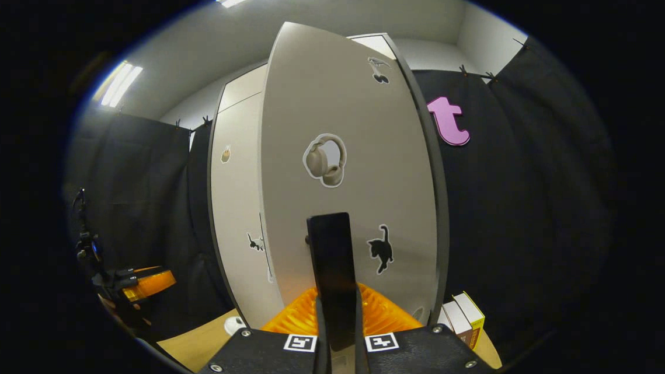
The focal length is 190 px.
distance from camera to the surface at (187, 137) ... 88.4 centimeters
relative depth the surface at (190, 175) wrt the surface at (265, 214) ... 65.0 centimeters
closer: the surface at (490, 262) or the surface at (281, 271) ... The surface at (281, 271)
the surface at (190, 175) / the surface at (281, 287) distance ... 99.8 centimeters
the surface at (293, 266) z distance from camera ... 14.6 centimeters
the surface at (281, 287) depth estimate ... 13.6 centimeters
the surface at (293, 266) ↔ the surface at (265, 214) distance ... 5.7 centimeters
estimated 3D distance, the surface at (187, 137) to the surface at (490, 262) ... 182.3 centimeters
